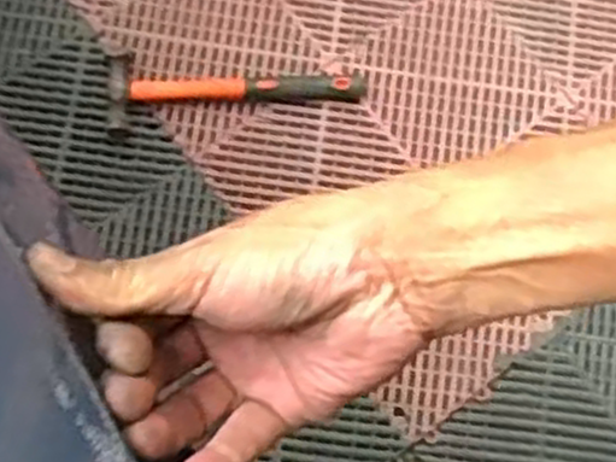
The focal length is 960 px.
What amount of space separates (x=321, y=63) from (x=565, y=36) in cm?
30.1

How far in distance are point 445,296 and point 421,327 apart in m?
0.015

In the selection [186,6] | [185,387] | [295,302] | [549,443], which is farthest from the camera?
[186,6]

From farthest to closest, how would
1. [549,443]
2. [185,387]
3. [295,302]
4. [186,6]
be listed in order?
1. [186,6]
2. [549,443]
3. [185,387]
4. [295,302]

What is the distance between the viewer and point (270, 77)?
1106 mm

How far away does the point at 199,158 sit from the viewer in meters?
1.120

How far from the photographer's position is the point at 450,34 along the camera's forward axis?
1156mm

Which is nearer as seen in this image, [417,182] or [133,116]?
[417,182]

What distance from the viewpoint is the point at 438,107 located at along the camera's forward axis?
1.126m

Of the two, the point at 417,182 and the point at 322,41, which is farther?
the point at 322,41

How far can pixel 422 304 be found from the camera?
0.339 meters

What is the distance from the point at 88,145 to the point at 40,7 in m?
0.194

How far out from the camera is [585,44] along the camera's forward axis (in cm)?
115.6

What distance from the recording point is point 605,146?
31.9cm

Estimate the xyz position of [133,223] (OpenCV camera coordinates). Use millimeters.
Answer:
(-195, -8, 1090)

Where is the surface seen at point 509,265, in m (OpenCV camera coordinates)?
(0.069, 0.012, 0.329)

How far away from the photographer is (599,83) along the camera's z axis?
1.142 meters

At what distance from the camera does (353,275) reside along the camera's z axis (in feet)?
1.104

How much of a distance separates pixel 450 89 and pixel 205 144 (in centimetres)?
29.4

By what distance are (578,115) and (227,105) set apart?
41.2cm

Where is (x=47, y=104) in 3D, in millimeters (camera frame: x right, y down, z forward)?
(-297, -144, 1115)

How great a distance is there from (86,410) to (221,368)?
7.7 cm

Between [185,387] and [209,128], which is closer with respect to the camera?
[185,387]
